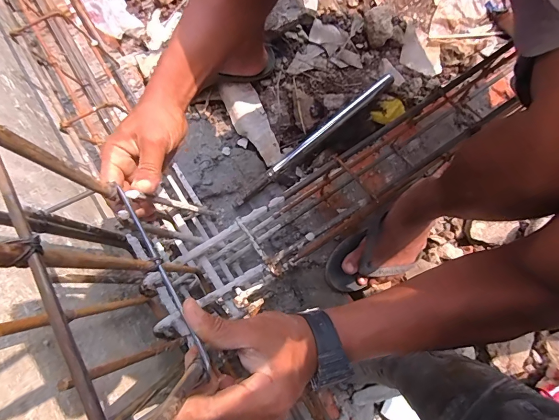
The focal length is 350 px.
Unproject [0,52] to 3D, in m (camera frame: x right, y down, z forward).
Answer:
(-0.466, -0.263, 0.579)

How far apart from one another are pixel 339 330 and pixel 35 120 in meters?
0.56

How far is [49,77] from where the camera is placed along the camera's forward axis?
73.0cm

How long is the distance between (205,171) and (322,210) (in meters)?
0.24

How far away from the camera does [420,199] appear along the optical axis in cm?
59.6

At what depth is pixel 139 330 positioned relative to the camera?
456mm

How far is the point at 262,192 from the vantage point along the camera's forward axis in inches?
27.35

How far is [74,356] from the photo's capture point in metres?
0.12

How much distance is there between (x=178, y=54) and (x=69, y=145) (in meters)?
0.36

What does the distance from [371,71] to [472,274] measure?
59.5 cm

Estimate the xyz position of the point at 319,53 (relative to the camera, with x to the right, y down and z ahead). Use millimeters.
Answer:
(88, -345, 787)

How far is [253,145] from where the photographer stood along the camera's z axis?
729mm

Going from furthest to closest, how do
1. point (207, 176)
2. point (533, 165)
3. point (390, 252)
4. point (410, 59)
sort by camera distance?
point (410, 59), point (207, 176), point (390, 252), point (533, 165)

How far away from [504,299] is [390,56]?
652 mm

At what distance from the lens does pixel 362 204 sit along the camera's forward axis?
1.555ft

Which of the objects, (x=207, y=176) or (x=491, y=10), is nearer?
(x=207, y=176)

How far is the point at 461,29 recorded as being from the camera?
2.750 feet

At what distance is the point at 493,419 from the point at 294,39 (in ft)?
2.42

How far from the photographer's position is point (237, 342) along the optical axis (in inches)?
10.97

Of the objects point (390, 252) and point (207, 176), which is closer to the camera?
point (390, 252)

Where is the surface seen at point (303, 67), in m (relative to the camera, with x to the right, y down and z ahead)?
(0.052, -0.311, 0.774)

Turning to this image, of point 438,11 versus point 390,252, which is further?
point 438,11

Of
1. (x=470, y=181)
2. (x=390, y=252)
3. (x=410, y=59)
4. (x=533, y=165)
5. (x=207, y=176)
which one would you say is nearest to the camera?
(x=533, y=165)
